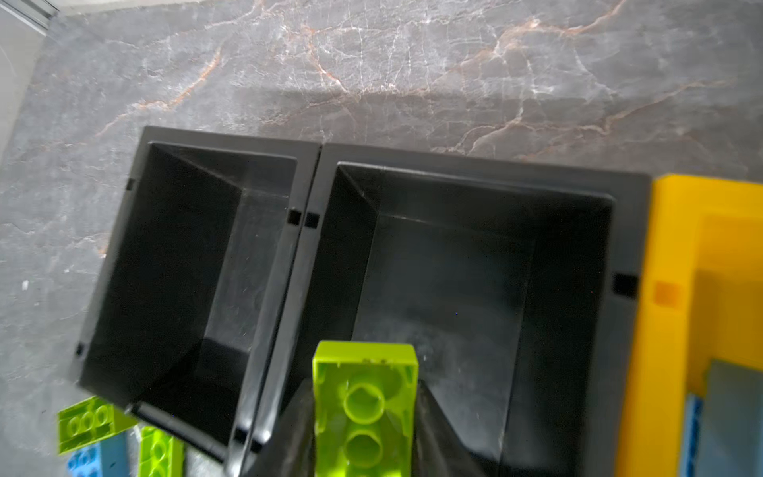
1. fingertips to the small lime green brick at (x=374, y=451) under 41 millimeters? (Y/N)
Y
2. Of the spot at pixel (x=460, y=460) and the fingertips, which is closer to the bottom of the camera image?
the spot at pixel (x=460, y=460)
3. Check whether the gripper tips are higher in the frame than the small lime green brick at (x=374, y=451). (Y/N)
Y
